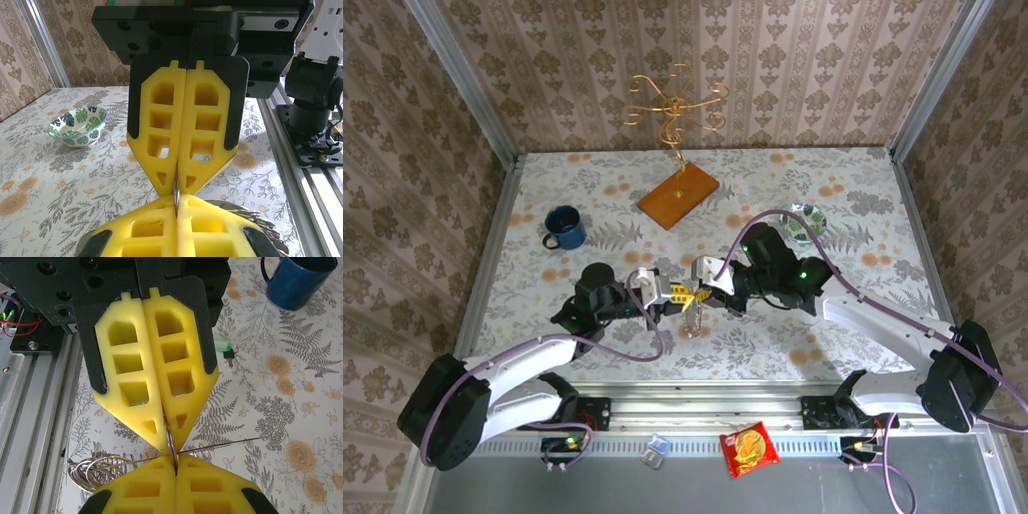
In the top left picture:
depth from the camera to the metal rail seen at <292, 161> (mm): 355
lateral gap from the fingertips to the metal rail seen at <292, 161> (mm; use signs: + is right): 202
